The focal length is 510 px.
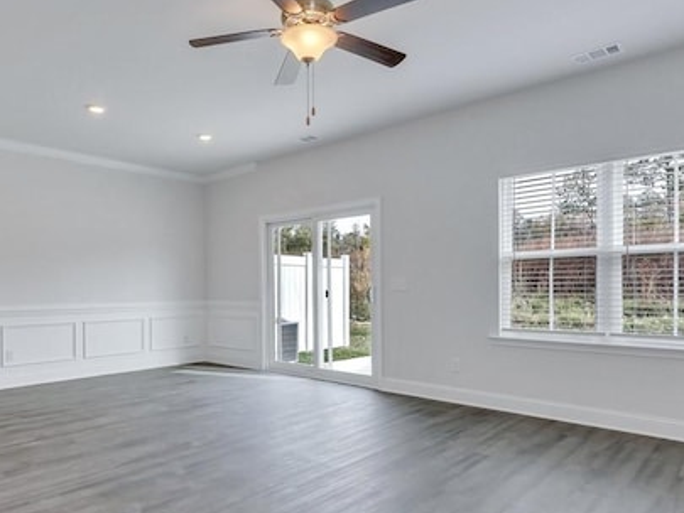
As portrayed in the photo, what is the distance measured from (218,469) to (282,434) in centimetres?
85

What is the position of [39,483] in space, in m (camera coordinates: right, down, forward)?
(-1.77, 1.33, 2.67)

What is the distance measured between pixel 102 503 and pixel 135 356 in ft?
14.0

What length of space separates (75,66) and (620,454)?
4729 mm

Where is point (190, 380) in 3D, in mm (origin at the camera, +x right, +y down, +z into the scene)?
(-1835, 1492, 5801)

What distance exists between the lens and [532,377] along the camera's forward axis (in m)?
4.62

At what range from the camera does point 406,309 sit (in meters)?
5.41

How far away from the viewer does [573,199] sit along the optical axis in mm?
4620

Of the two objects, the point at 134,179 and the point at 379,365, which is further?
the point at 134,179

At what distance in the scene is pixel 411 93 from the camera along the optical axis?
4.67 meters

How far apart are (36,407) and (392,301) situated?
371 centimetres

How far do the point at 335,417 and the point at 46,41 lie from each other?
11.8ft

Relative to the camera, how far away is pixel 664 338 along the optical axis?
4.13 m

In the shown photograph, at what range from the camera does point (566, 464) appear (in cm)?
337

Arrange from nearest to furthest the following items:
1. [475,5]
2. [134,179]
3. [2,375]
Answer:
[475,5], [2,375], [134,179]

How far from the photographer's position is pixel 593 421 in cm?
429

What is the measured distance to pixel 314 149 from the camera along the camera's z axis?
626cm

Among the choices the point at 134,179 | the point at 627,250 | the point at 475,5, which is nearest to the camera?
the point at 475,5

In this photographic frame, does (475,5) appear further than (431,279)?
No

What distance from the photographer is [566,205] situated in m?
4.65

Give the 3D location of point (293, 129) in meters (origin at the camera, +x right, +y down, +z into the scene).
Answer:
(-0.55, -1.35, 5.48)

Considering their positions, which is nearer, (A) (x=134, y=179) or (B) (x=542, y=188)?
(B) (x=542, y=188)

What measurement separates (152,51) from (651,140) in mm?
3713
